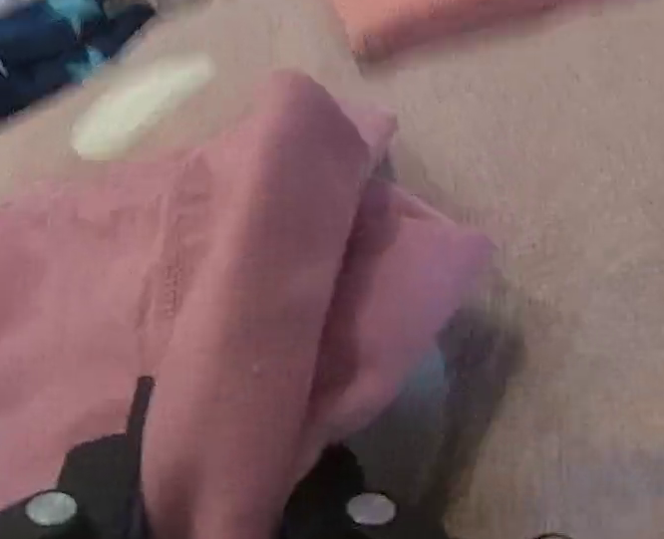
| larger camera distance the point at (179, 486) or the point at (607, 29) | the point at (607, 29) |
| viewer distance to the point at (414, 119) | 17.7 cm |
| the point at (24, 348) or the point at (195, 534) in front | the point at (195, 534) |
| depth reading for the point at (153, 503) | 8.4 cm |
